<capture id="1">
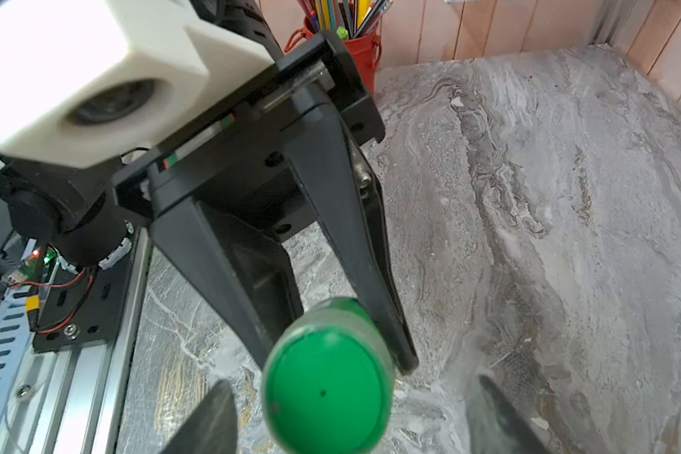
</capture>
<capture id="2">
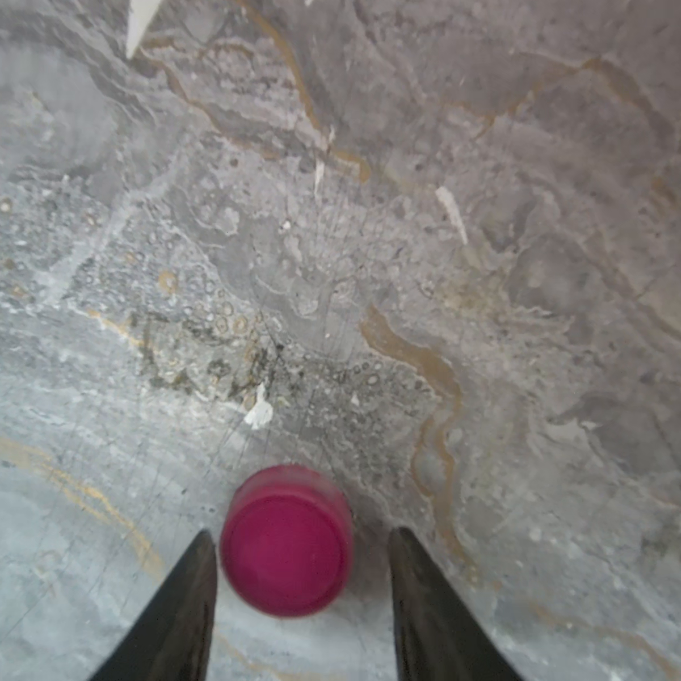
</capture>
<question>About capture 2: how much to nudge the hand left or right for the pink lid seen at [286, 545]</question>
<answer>5 millimetres to the left</answer>
